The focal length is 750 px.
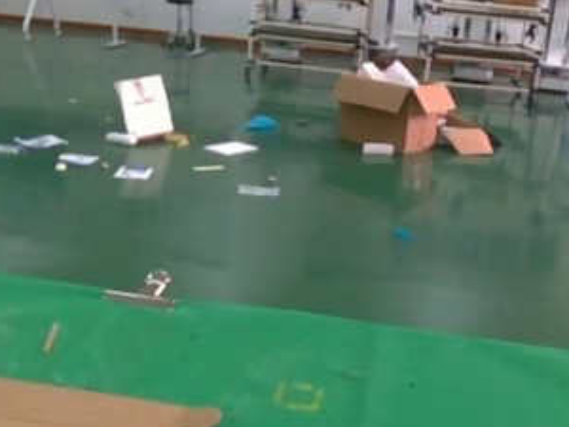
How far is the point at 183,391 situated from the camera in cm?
63.2

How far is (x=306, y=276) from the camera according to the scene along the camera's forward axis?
265.9cm

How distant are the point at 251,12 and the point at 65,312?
484.0 centimetres

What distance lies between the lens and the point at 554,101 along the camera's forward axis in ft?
17.054

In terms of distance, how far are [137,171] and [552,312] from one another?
1.983 metres

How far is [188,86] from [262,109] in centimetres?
59.6

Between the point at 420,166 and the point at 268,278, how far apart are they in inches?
62.47

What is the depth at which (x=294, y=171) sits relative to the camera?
3.716 meters

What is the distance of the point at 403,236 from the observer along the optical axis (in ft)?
9.969

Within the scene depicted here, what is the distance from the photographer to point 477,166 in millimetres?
3981

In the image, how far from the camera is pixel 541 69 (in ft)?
16.502

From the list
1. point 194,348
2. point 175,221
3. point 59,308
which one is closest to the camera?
point 194,348

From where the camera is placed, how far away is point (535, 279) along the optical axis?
269.5 cm

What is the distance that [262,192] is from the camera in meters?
3.427

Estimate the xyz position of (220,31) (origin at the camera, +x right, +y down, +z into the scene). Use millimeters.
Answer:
(-447, -1311, 5448)

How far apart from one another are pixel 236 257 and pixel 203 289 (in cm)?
28.2

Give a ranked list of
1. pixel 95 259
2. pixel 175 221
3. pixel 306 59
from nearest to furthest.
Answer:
pixel 95 259
pixel 175 221
pixel 306 59

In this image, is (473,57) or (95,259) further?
(473,57)

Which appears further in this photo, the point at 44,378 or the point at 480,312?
the point at 480,312

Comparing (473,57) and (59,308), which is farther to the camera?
(473,57)

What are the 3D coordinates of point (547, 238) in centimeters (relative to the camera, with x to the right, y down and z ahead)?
(111.9, 10.5, 307.0)

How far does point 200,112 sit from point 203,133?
1.210 ft

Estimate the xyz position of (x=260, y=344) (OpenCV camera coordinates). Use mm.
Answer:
(-21, 124, 713)
